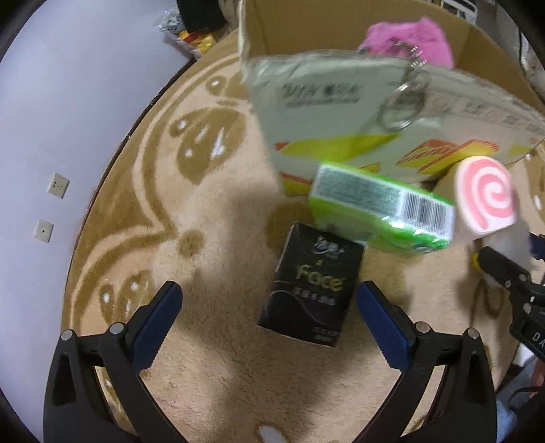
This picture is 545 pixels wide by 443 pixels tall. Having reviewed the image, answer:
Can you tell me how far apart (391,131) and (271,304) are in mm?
105

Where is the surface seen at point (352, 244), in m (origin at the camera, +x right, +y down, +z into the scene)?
(0.049, 0.013, 0.117)

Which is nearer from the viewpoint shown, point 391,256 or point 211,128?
point 391,256

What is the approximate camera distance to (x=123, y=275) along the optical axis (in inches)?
6.80

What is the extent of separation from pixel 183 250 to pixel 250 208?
63 mm

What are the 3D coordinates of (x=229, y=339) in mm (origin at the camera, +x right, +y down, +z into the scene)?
(-28, 81, 128)

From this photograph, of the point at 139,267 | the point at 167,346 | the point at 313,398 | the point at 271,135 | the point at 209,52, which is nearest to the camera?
the point at 271,135

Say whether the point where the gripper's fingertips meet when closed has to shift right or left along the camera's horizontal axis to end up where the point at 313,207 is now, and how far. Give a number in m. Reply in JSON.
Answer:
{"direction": "right", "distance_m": 0.022}

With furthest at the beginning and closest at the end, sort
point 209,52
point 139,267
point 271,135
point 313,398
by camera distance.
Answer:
point 209,52
point 139,267
point 313,398
point 271,135

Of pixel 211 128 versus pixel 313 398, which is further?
pixel 211 128

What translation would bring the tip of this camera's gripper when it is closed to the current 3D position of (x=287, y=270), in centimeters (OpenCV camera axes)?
(1.0, -0.8, -1.7)

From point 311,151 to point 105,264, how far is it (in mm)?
234

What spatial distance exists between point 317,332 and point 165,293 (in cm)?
8.3

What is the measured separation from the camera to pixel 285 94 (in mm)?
58

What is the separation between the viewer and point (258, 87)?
5.5cm

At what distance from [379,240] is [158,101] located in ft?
1.102

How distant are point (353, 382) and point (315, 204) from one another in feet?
0.406

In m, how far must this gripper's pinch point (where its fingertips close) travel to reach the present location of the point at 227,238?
0.044

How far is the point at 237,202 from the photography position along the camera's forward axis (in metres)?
0.159

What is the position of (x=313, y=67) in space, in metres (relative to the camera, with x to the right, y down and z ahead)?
(0.012, -0.044, 0.046)

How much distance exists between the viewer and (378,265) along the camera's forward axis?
12.7cm

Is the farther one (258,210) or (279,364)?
(258,210)

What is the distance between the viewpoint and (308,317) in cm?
10.5

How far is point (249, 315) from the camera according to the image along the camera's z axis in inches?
5.17

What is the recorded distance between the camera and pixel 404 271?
4.79 inches

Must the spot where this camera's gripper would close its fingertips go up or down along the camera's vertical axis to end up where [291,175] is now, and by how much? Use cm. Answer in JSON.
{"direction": "up", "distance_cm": 6.2}

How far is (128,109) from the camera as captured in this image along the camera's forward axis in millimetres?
731
